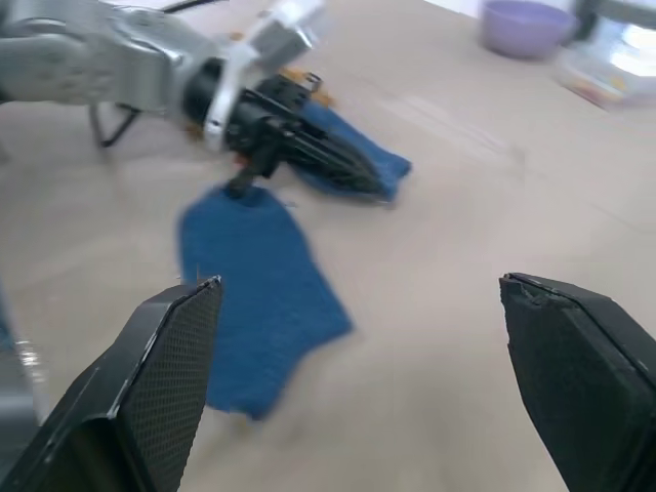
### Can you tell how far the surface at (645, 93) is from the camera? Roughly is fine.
about 450 millimeters

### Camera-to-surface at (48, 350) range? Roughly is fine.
about 203 millimeters

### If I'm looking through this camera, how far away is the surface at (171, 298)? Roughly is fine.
about 78 millimeters

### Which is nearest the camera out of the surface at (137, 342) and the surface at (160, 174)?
the surface at (137, 342)

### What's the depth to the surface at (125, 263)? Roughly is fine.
about 243 millimeters

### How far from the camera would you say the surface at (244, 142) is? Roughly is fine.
about 274 millimeters

